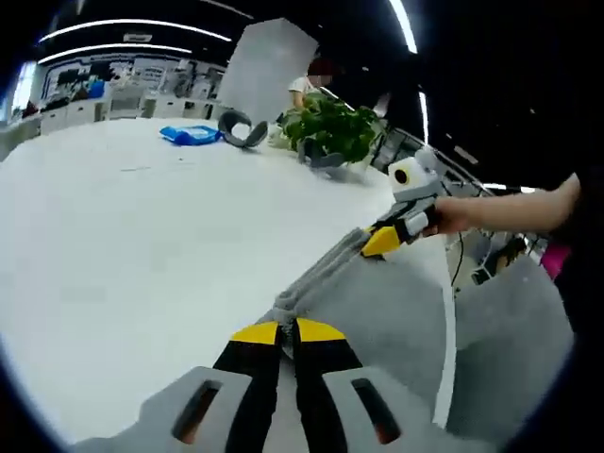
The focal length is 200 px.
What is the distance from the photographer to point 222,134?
1.830 feet

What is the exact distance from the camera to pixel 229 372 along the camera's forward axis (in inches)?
2.26

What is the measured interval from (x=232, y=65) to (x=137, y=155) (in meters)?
3.866

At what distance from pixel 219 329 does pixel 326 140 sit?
2.118ft

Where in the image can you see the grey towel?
(377, 311)

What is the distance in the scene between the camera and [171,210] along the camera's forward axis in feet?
0.712

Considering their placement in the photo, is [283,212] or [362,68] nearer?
[283,212]

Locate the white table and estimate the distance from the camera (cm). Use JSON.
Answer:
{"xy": [142, 245], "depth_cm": 15.7}

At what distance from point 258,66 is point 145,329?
3707 millimetres

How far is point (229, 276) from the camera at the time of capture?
17.6 cm

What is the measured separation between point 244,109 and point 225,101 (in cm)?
57.5

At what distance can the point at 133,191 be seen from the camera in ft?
0.703

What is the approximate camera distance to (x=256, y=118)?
289.3cm

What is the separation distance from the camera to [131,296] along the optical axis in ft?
0.373

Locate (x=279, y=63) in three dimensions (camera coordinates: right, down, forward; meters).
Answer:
(-0.252, -2.839, 2.535)

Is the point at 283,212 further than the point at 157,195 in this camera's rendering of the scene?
Yes

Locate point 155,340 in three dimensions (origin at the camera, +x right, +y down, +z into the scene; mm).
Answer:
(-98, 78, 99)

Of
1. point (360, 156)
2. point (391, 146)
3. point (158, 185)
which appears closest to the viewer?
point (158, 185)

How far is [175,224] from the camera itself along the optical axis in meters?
0.202
